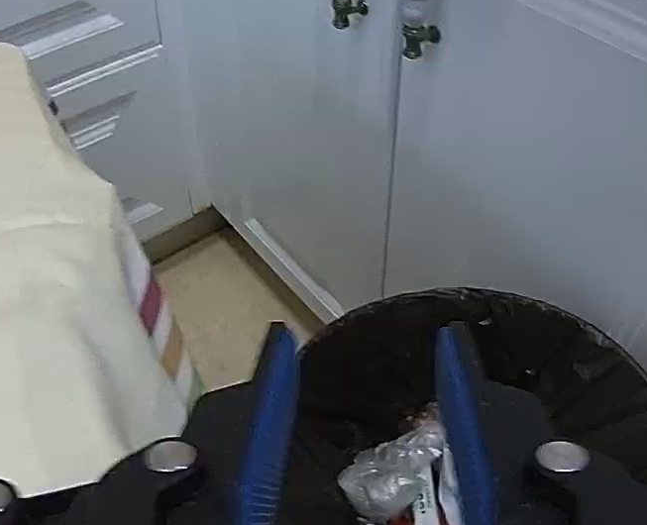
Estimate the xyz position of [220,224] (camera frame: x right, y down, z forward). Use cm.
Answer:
(-17.8, -6.4, 104.5)

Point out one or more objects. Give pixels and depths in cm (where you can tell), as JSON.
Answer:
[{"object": "clear plastic bag", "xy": [387, 464]}, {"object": "black liner", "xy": [615, 384], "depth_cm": 37.4}]

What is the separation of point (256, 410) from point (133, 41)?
726 millimetres

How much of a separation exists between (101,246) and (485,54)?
281 mm

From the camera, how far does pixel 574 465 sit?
0.08m

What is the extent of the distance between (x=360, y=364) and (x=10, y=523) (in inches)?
14.37

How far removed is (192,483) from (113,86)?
2.468 ft

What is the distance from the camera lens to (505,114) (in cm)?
39.5

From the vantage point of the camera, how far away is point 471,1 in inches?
14.49

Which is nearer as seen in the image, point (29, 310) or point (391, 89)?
point (29, 310)

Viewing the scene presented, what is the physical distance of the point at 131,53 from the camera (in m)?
0.73

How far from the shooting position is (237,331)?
0.93m

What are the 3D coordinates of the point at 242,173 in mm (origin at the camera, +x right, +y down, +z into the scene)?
(-110, -118, 816)

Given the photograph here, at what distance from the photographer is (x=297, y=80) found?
583mm

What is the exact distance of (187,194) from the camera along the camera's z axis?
0.94 metres

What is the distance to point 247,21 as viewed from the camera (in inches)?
23.77

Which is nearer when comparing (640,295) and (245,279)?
(640,295)
